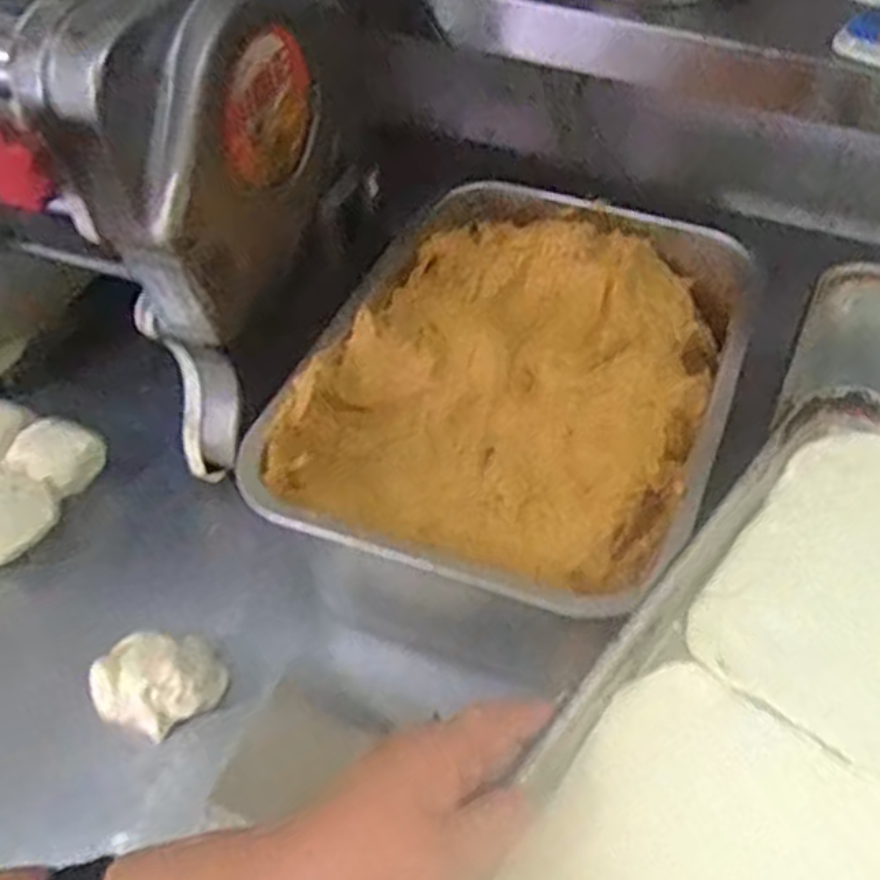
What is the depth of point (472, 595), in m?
0.579
